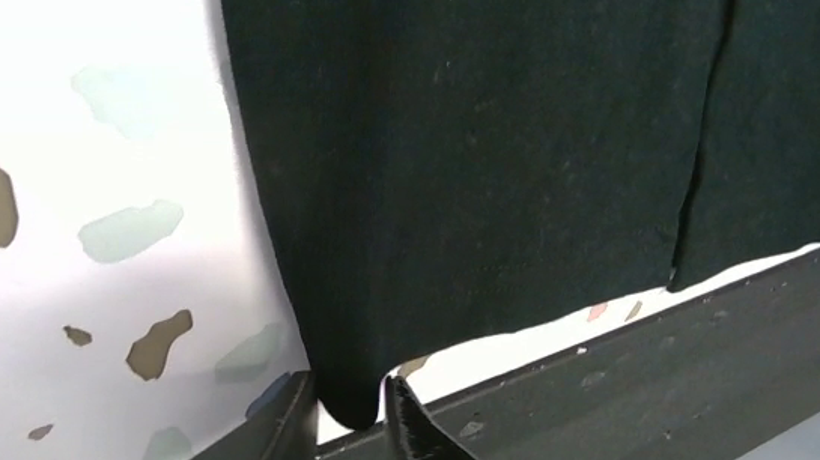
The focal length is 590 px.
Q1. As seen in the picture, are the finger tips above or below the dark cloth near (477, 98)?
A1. The finger tips appear below the dark cloth near (477, 98) in the picture.

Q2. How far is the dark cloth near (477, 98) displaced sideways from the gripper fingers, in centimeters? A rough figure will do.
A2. Around 3 cm to the right.

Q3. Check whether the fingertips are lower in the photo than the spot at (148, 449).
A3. No.

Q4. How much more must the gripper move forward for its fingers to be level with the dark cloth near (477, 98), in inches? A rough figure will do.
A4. Estimated 2 in.

